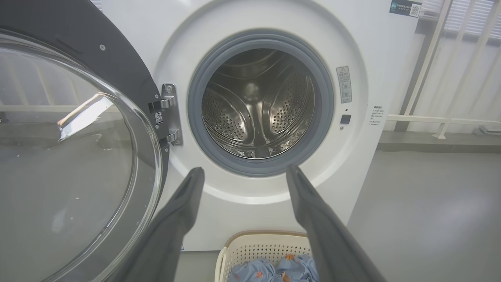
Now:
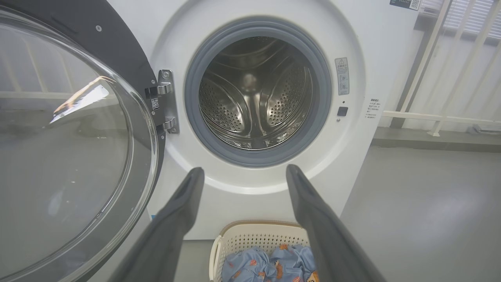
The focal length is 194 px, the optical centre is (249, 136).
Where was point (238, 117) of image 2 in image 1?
[241, 126]
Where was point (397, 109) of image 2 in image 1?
[401, 112]
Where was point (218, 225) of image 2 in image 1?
[223, 236]
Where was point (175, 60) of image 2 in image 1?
[178, 74]
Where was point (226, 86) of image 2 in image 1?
[229, 97]
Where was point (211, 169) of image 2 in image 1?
[214, 178]
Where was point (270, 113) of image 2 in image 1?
[273, 121]
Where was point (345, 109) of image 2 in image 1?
[348, 116]
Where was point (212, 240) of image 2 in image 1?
[217, 251]
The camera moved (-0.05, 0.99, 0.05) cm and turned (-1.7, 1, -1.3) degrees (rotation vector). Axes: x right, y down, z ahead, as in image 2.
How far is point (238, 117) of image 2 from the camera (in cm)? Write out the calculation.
Same point in image 1: (241, 126)
Lens distortion: small
Corrected for the turn = (241, 126) rotated by (1.7, -1, 1.3) degrees = (238, 120)
Shift in y = 120 - 117 = 3 px, too small to triangulate
Depth by eye ≈ 47.9 cm
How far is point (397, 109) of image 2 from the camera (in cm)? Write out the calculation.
Same point in image 1: (401, 112)
Lens distortion: small
Corrected for the turn = (401, 112) rotated by (1.7, -1, 1.3) degrees = (397, 110)
Shift in y = 110 - 109 = 1 px, too small to triangulate
Depth by eye ≈ 129.7 cm
